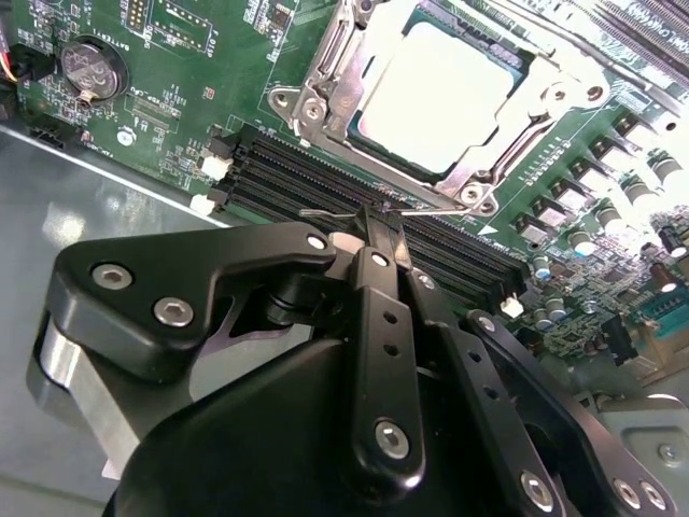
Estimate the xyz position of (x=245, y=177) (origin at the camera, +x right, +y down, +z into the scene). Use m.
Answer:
(-0.040, -0.033, 0.177)

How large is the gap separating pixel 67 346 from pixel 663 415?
0.731 ft

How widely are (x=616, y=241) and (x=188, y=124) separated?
0.188 m

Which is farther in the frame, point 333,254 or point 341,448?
point 333,254

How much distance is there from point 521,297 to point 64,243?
186mm

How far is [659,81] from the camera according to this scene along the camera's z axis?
0.138m

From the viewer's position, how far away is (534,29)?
5.14 inches

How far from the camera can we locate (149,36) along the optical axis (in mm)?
148

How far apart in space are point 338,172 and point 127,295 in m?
0.117

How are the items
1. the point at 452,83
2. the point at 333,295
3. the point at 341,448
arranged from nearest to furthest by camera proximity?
the point at 341,448
the point at 333,295
the point at 452,83

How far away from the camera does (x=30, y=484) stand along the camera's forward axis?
10.9 centimetres

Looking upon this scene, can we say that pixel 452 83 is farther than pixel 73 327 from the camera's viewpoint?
Yes

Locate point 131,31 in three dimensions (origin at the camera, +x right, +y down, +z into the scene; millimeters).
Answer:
(-74, -79, 148)

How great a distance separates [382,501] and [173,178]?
168 mm

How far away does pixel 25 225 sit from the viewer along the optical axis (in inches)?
6.00

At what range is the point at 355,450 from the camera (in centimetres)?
6.1

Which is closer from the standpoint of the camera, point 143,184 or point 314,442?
point 314,442

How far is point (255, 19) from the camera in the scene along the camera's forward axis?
14.1 cm

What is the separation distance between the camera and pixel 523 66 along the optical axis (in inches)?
5.34

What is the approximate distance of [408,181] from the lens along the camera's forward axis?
0.171m

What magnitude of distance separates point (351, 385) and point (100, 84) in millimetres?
151

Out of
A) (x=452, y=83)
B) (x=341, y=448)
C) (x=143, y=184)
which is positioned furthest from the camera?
(x=143, y=184)

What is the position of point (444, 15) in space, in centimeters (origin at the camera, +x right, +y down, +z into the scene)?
(3.1, -7.3, 12.9)
